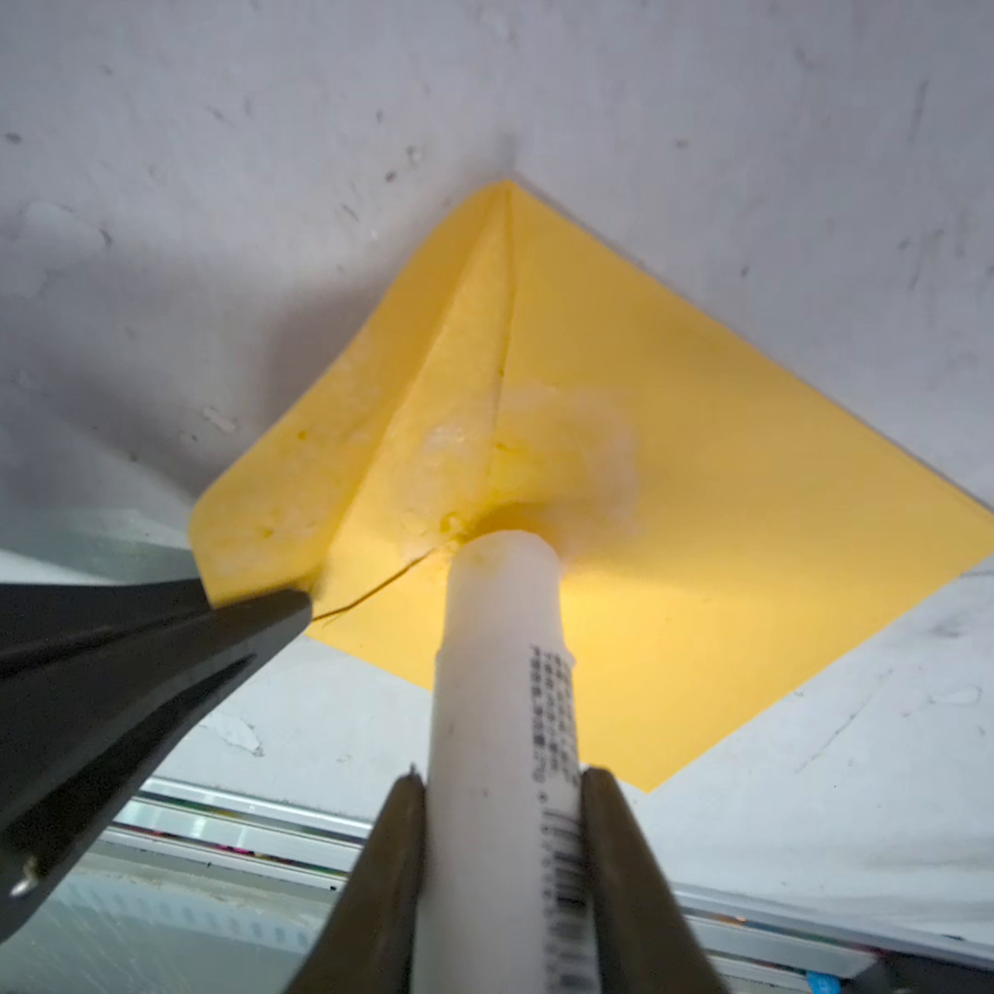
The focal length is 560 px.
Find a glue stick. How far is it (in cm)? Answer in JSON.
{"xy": [504, 892], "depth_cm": 6.9}
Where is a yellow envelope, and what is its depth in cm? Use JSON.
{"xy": [533, 395], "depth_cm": 10.0}
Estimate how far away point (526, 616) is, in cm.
9.6
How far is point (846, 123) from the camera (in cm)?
7.5
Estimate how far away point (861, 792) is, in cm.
15.3
